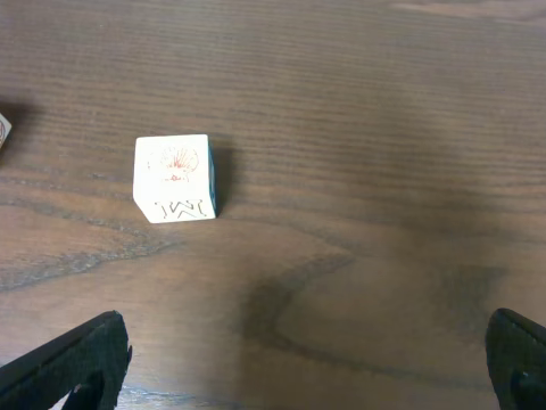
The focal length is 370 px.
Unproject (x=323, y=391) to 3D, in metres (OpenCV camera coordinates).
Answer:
(0.021, 0.076, 0.150)

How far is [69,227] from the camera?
17.5 centimetres

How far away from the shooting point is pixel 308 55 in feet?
0.730

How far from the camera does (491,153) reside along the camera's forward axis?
199 mm

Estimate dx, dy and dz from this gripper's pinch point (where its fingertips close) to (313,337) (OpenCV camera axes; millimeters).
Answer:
(10, 23, 64)

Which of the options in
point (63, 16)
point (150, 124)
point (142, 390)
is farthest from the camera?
point (63, 16)

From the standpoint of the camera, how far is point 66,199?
0.180m

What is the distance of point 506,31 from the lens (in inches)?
9.44

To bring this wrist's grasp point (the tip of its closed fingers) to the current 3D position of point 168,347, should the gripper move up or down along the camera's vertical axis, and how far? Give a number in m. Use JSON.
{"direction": "down", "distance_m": 0.024}

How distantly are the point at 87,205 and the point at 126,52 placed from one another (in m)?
0.095

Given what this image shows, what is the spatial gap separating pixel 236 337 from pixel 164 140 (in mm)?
89

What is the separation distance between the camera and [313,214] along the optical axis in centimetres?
18.1

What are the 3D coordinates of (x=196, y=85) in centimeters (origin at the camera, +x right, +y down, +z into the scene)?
(-4.2, -6.7, 21.0)

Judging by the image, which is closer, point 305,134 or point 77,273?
point 77,273

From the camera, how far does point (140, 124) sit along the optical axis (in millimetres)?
198

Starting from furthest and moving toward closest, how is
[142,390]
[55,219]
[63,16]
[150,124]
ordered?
1. [63,16]
2. [150,124]
3. [55,219]
4. [142,390]

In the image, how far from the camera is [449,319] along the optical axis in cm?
16.2

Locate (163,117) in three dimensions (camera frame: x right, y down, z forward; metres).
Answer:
(-0.058, -0.046, 0.200)

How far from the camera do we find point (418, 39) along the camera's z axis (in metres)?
0.232

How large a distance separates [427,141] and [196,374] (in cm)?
16.4

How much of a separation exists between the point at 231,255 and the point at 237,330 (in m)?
0.033

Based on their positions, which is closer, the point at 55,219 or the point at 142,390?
the point at 142,390

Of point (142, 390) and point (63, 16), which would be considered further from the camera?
point (63, 16)

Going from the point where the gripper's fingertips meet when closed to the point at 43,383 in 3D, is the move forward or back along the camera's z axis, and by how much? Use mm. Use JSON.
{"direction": "back", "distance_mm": 22}

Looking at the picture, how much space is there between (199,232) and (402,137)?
12.1cm

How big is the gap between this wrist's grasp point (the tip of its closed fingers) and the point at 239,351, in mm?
70

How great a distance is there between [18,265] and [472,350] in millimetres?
202
